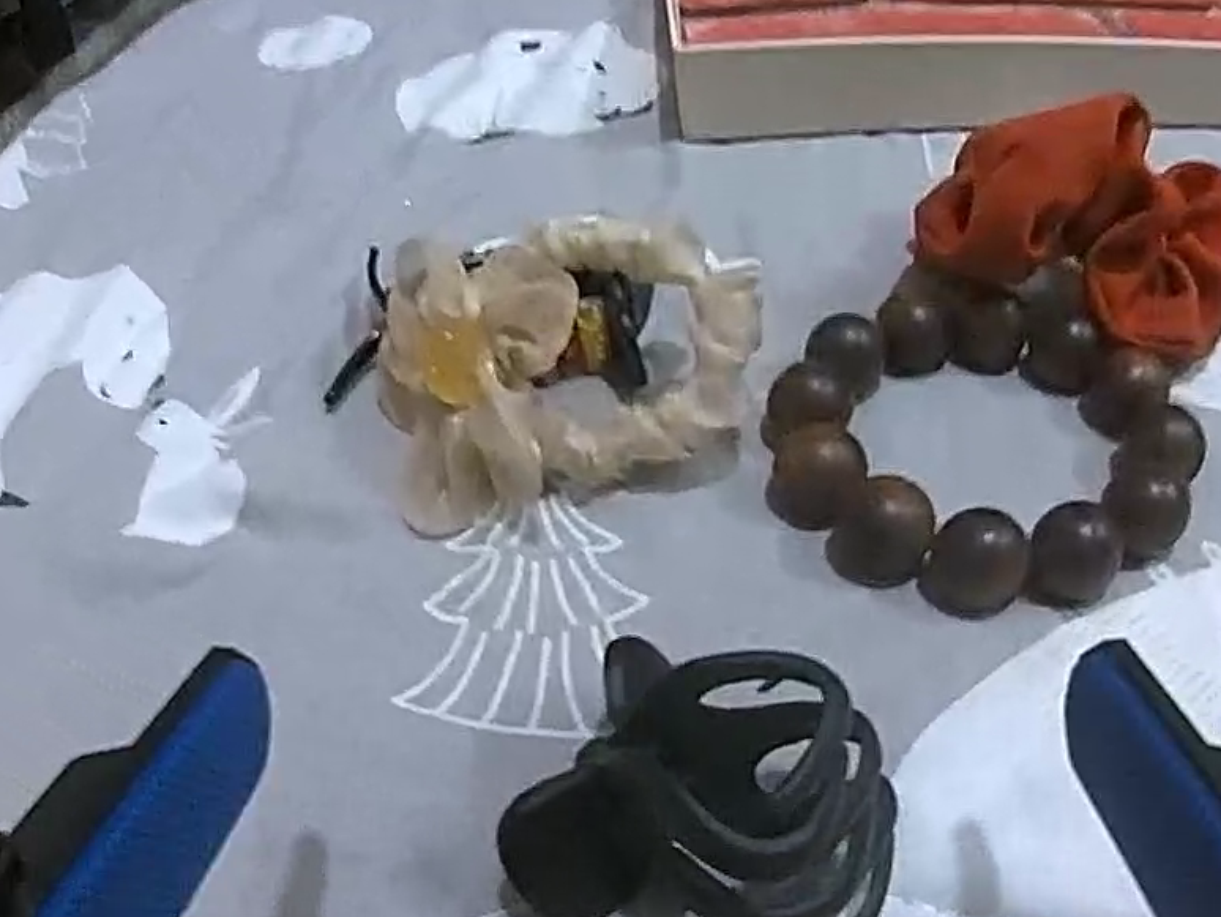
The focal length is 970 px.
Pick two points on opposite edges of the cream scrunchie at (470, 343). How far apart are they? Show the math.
Physical size ~ 6.2 cm
Edges: (552, 223), (591, 490)
Size in pixels = sqrt((591 - 552)**2 + (490 - 223)**2) = 270 px
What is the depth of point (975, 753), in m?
0.150
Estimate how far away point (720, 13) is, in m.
0.430
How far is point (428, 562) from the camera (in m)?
0.194
